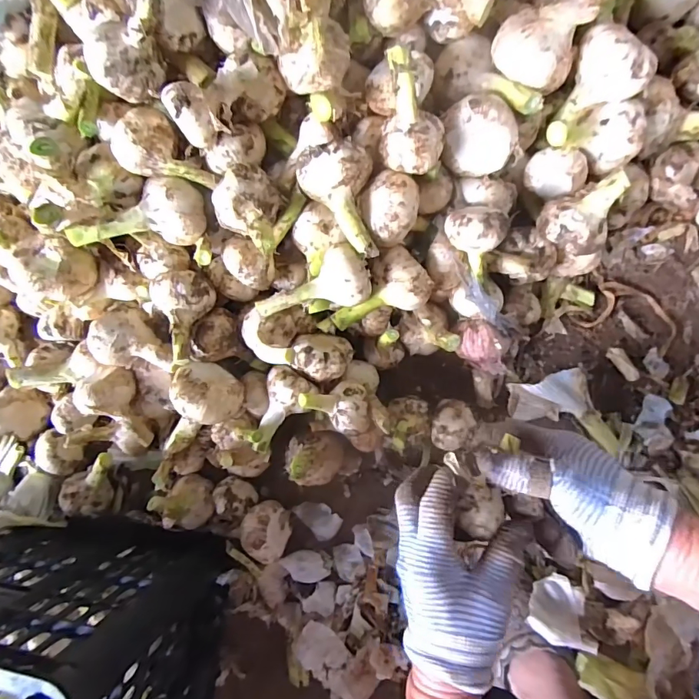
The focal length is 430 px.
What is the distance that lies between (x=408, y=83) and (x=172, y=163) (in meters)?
0.198

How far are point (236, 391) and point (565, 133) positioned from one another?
35.8cm

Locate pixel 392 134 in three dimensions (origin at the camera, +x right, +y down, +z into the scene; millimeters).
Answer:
(34, -168, 335)

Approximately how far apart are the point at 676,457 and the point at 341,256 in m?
0.375

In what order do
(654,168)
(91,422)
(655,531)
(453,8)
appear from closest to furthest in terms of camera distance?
(655,531) < (453,8) < (654,168) < (91,422)

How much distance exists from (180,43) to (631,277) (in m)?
0.467

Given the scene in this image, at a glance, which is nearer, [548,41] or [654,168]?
[548,41]

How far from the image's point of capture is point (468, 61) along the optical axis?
14.01 inches

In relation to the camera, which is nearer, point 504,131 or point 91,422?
point 504,131

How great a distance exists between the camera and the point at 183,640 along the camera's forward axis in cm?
39.7

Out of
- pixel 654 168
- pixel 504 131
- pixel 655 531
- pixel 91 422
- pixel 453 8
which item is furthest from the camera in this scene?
pixel 91 422

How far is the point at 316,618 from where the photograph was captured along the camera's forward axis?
1.465 feet

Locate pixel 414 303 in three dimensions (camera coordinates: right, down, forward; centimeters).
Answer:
(5.8, -4.1, 38.5)

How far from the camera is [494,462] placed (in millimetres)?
291

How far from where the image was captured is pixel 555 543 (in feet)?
0.990

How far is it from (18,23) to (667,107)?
1.862ft

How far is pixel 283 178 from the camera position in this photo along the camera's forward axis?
0.369 meters

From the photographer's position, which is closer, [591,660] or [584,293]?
[591,660]

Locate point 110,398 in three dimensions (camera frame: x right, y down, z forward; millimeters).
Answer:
(-228, 47, 409)

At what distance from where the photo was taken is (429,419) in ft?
1.420

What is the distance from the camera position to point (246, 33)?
327 mm

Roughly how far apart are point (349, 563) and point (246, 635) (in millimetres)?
137

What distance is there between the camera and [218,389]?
1.281 feet
